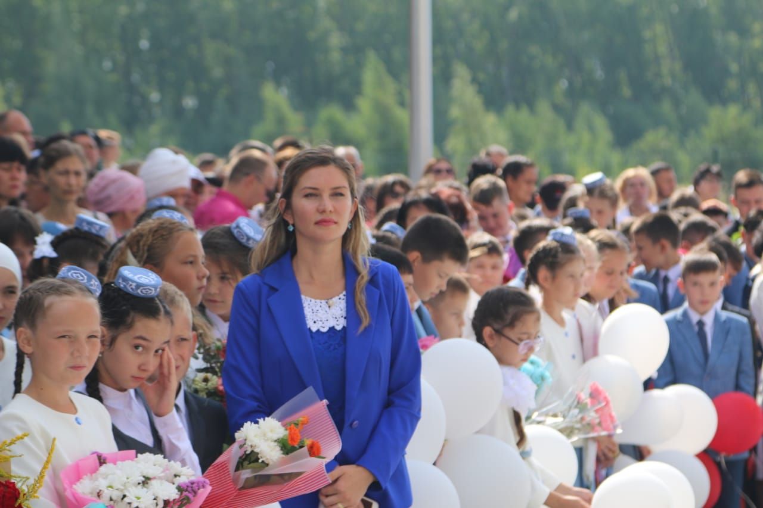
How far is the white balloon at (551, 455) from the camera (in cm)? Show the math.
Opposite edges: (525, 429), (578, 470)
Real size ≈ 28.9 cm
Apparent size = √((578 − 525)² + (470 − 429)²) = 67 px
Focal length ≈ 2200 px
Depth = focal length × real size / apparent size = 2200 × 28.9 / 67 = 949.0 cm
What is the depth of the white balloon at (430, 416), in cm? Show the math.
Opposite edges: (425, 380), (409, 460)
Real size ≈ 29.3 cm
Apparent size = √((425 − 409)² + (460 − 380)²) = 82 px
Depth = focal length × real size / apparent size = 2200 × 29.3 / 82 = 786.1 cm
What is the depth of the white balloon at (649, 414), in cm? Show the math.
Opposite edges: (622, 423), (681, 423)
Real size ≈ 30.4 cm
Apparent size = 681 − 622 = 59 px
Depth = focal length × real size / apparent size = 2200 × 30.4 / 59 = 1133.6 cm
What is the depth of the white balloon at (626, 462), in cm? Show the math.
Opposite edges: (613, 472), (636, 460)
Real size ≈ 13.4 cm
Apparent size = √((636 − 613)² + (472 − 460)²) = 26 px
Depth = focal length × real size / apparent size = 2200 × 13.4 / 26 = 1133.8 cm
